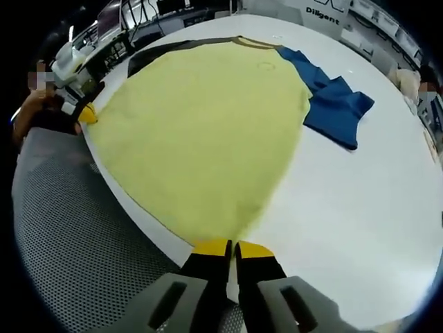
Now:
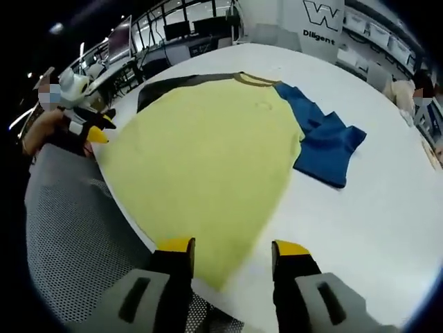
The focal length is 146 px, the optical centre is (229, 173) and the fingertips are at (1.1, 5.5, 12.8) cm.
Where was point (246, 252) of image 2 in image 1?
[255, 216]
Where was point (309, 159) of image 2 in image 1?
[319, 117]
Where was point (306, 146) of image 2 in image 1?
[315, 104]
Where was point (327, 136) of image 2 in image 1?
[335, 97]
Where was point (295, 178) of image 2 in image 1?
[305, 135]
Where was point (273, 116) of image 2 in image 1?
[277, 76]
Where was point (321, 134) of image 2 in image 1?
[329, 95]
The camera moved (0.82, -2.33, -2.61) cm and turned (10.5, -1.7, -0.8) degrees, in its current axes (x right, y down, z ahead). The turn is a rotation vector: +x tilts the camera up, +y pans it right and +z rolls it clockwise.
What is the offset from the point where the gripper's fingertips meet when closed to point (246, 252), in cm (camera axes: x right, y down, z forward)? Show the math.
In image 1: (255, 216)
Lens distortion: too large to triangulate
Depth by eye ≈ 14.2 cm
Right of the camera ≈ 1.9 cm
Down from the camera ≈ 8.5 cm
From the fingertips = (right, down, depth) - fingertips = (1.9, 8.5, 14.2) - (1.1, 5.5, 12.8) = (0.8, 3.0, 1.4) cm
Between the fingers? no
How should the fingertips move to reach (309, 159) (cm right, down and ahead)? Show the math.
In image 1: (319, 117)
Lens distortion: too large to triangulate
Depth by eye ≈ 19.7 cm
Right of the camera ≈ 12.1 cm
Down from the camera ≈ -2.2 cm
From the fingertips = (right, down, depth) - fingertips = (12.1, -2.2, 19.7) - (1.1, 5.5, 12.8) = (11.0, -7.7, 6.9) cm
Between the fingers? no
